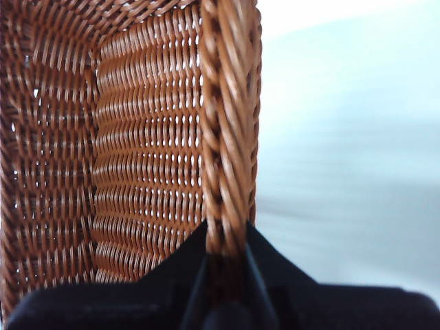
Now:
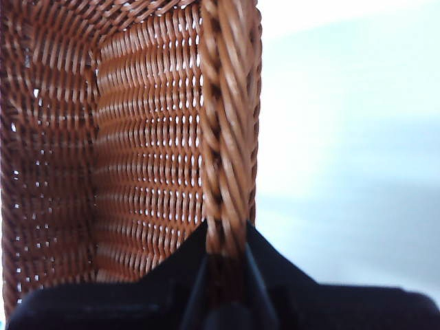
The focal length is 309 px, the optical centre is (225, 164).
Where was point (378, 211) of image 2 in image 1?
[366, 213]
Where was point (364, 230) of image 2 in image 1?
[353, 232]
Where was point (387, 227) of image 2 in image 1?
[375, 229]
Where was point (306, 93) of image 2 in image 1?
[295, 98]
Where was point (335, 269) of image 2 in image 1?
[326, 270]
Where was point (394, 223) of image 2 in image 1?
[382, 224]
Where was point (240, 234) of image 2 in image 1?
on the gripper
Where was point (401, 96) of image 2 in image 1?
[387, 100]
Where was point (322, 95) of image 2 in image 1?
[311, 100]
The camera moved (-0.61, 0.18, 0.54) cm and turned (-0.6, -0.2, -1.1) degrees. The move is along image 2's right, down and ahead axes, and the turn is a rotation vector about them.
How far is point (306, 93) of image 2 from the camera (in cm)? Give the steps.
Same point in image 1: (295, 98)
Lens distortion: small
With the camera's turn undone = (295, 98) rotated by (0.6, 0.2, 1.1) degrees = (298, 96)
Parallax in x = 298 - 306 = -8 px, too small to triangulate
Depth: about 30.9 cm
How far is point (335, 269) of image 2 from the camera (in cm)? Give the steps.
Same point in image 1: (326, 270)
Lens distortion: small
With the camera's turn undone = (326, 270) rotated by (0.6, 0.2, 1.1) degrees = (325, 268)
Parallax in x = 325 - 335 = -10 px
Pixels from centre = 325 - 225 = 100 px
Depth = (focal length * move right - pixels from centre * move ahead) / parallax = (309 * (-0.61) - 100 * 0.54) / (-10) = (-188.49 - 54) / (-10) = -242.49 / (-10) = 24.2 cm
